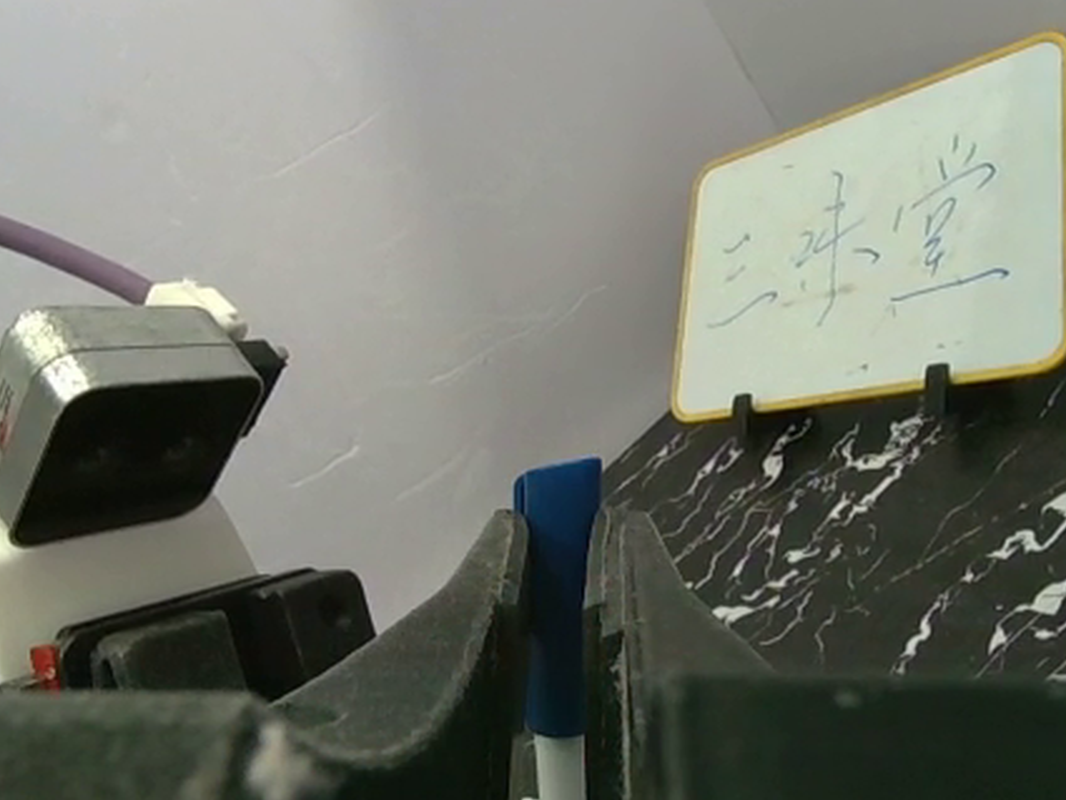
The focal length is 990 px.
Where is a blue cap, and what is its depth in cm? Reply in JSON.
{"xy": [558, 497], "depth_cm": 14.5}
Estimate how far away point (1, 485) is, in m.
0.176
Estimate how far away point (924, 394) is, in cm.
61.2
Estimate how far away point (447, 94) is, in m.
0.738
